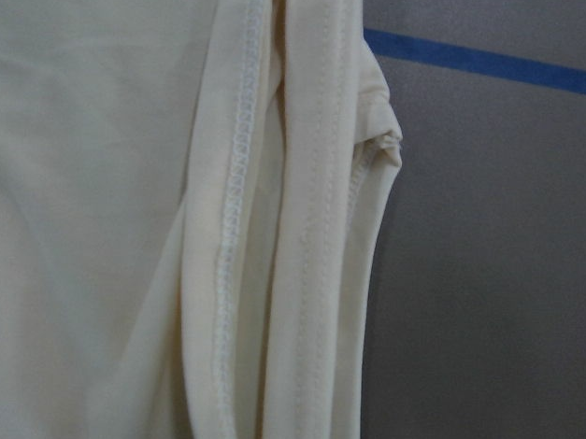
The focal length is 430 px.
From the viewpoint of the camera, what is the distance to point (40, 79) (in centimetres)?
15.7

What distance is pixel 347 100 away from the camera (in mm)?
155

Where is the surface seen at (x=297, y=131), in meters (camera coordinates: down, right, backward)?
(-0.032, 0.002, -0.155)

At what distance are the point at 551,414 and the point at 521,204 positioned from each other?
8.2 cm

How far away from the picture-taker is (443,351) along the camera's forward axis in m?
0.17

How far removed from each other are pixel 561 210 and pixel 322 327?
108 mm

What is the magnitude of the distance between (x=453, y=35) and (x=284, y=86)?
0.247 ft

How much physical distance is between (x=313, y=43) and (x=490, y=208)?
0.09 metres

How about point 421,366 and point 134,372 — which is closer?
point 134,372

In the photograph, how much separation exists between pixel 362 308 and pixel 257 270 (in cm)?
4.3

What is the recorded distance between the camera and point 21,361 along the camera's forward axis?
14.9 cm

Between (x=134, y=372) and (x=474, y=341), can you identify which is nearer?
(x=134, y=372)

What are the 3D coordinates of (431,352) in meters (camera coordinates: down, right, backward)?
(0.051, 0.053, -0.166)

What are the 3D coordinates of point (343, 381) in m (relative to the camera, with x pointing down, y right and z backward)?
(0.060, 0.019, -0.160)

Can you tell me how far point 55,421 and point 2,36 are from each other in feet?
0.46

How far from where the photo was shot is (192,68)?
0.16m

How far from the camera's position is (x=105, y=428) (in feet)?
0.47

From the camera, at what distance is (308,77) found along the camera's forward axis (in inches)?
6.10

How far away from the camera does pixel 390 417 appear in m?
0.16

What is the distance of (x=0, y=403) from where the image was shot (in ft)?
0.48
